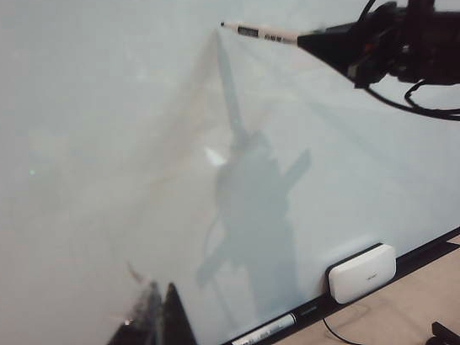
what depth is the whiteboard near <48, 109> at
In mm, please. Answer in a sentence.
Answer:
The depth of the whiteboard near <48, 109> is 415 millimetres.
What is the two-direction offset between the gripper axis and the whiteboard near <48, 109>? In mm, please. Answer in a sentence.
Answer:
To center the whiteboard near <48, 109> on the tool axis, the gripper moves 155 millimetres left and 89 millimetres down.
